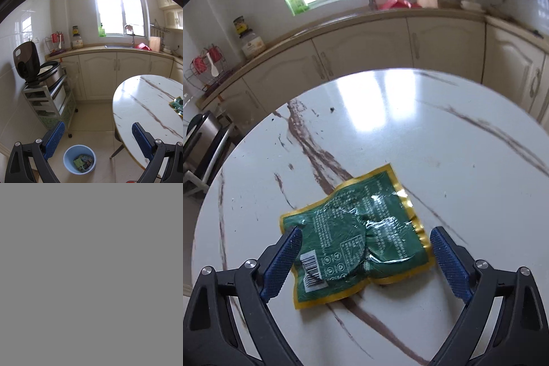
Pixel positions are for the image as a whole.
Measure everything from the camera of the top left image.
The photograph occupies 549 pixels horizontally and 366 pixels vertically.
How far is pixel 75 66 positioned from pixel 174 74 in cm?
137.5

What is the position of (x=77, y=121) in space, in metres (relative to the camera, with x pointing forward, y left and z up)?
(1.183, 0.203, -0.405)

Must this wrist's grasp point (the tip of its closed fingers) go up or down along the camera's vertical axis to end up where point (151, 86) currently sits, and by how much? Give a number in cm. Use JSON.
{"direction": "up", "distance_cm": 7.9}

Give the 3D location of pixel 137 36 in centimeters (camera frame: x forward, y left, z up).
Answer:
(128.8, -80.0, 103.9)

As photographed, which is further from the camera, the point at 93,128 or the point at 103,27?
the point at 103,27

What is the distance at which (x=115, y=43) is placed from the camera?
136.7 centimetres

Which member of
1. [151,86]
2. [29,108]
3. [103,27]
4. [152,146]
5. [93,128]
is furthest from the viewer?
[103,27]

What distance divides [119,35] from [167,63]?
93.6 cm

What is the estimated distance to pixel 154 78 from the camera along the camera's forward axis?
51.9cm

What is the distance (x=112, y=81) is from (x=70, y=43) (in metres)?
0.91

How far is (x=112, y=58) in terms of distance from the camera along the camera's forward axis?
1019 millimetres

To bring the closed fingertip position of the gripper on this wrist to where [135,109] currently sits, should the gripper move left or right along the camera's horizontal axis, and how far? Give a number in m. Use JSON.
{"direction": "right", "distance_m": 0.165}

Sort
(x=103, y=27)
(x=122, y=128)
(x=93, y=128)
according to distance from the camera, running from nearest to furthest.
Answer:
1. (x=122, y=128)
2. (x=93, y=128)
3. (x=103, y=27)

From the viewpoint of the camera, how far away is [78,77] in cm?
119.2

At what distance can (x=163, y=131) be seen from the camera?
21.9 centimetres

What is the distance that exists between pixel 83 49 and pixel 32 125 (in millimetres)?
1141

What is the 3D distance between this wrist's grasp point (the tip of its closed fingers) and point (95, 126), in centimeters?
103.5

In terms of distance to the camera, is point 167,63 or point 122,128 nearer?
point 122,128

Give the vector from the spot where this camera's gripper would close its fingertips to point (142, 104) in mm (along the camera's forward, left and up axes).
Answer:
(213, -206, -11)

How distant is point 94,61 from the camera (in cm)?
105.7

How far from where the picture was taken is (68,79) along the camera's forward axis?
1097 millimetres

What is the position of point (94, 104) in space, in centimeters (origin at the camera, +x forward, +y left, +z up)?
(140.3, -5.1, -20.6)

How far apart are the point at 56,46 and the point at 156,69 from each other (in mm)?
1424

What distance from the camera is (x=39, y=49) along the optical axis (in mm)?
900

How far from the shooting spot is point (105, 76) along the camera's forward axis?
1.16m

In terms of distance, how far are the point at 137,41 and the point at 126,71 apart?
2.470 feet

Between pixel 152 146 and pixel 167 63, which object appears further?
pixel 167 63
